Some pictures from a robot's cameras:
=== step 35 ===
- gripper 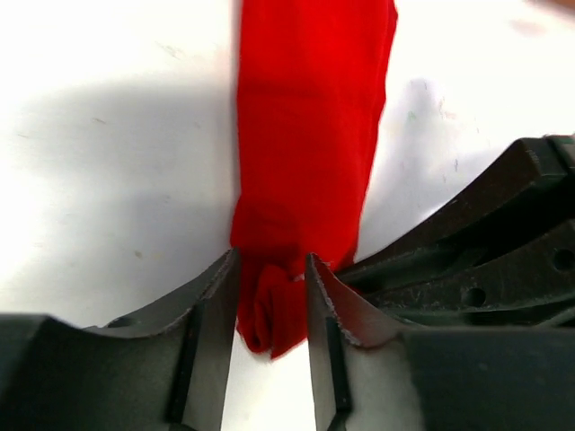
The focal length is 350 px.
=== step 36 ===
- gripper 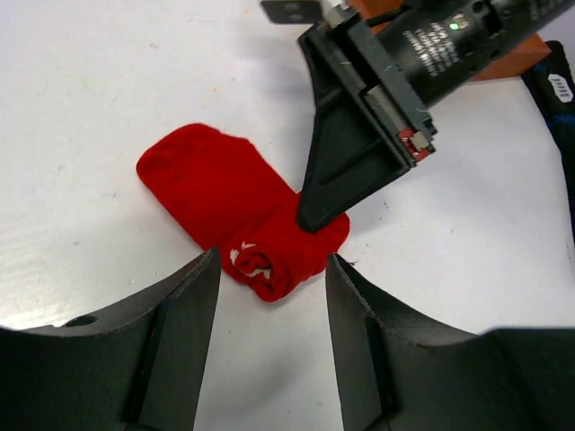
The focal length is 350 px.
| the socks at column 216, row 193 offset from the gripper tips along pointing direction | 3.0in |
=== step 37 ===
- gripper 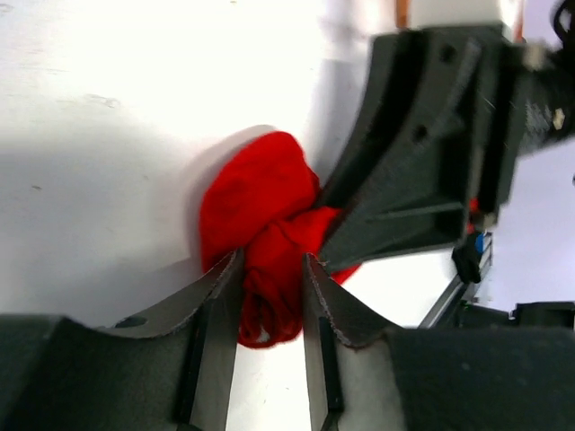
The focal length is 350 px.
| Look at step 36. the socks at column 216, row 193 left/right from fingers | left 1.6in |
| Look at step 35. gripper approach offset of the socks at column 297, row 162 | 1.5in |
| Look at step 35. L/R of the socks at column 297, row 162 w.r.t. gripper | right |
